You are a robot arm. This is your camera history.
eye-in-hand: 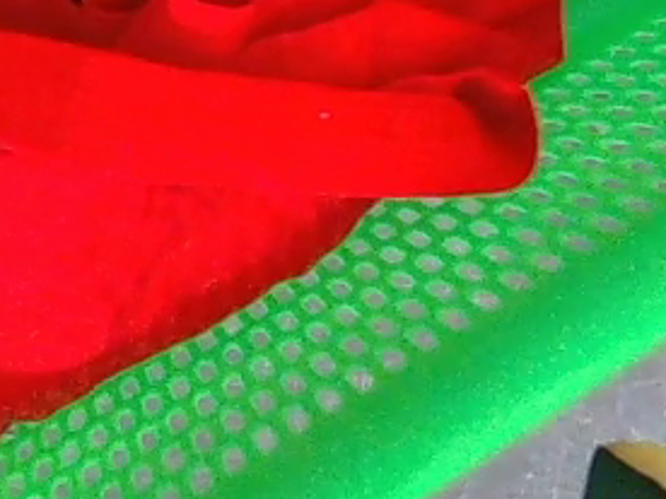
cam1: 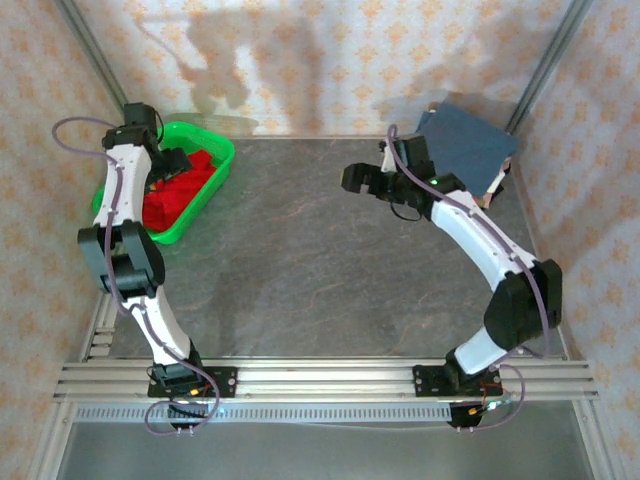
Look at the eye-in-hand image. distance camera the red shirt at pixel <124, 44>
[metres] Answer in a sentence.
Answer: It's about 0.163 meters away.
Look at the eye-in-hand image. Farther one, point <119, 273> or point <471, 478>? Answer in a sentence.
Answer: Point <471, 478> is farther.
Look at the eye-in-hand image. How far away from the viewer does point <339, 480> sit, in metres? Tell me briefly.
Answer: Around 0.178 meters.
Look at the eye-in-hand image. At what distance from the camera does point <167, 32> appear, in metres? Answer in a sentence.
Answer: I'd estimate 0.160 meters.
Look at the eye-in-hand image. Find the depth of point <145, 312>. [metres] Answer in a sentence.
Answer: I'd say 0.196 meters.
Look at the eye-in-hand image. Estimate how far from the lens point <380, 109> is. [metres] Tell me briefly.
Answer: 0.192 meters, roughly.
